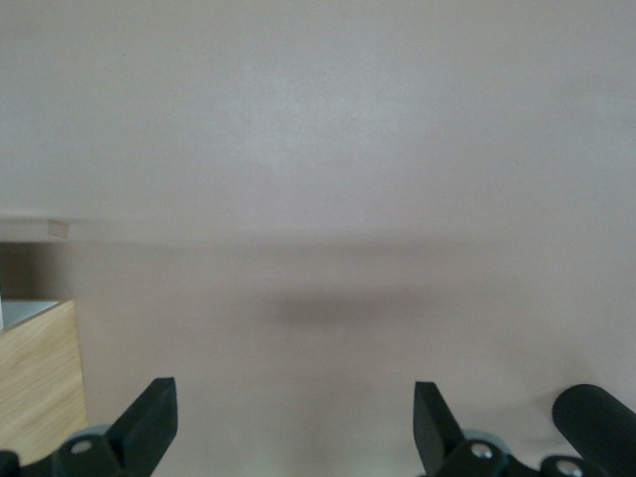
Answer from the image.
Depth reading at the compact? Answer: I'd need a view that shows the compact, and this one doesn't.
